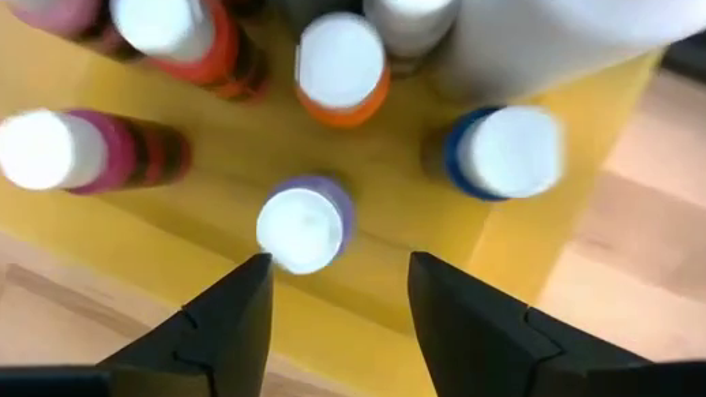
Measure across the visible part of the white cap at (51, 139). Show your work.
Physical size ~ 2.5 cm
Edges: (51, 112), (51, 188)
Size in pixels = 188 - 112 = 76 px
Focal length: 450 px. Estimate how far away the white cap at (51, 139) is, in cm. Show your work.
Depth = focal length * physical size / size in pixels = 450 * 2.5 / 76 = 14.8 cm
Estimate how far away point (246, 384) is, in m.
0.08
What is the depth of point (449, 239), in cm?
22.9
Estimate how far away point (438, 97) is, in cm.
22.4
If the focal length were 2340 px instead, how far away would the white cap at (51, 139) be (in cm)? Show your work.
Depth = focal length * physical size / size in pixels = 2340 * 2.5 / 76 = 77.0 cm
